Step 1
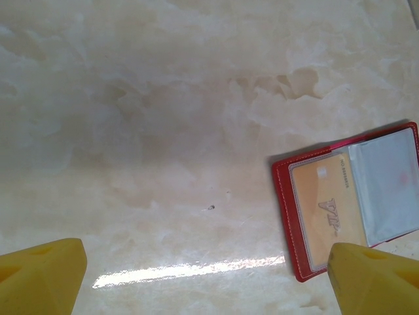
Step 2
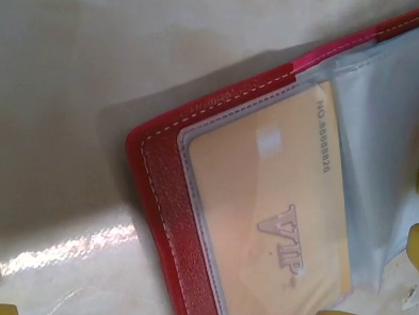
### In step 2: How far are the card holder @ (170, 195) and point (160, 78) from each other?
Approximately 3.1 cm

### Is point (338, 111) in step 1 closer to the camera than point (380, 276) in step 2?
No

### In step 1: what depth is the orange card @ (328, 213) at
Approximately 21.6 cm

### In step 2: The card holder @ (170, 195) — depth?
Approximately 11.3 cm

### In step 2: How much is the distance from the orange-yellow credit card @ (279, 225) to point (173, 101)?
Approximately 5.5 cm

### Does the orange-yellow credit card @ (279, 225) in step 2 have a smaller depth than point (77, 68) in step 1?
Yes

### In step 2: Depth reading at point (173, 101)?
Approximately 11.6 cm

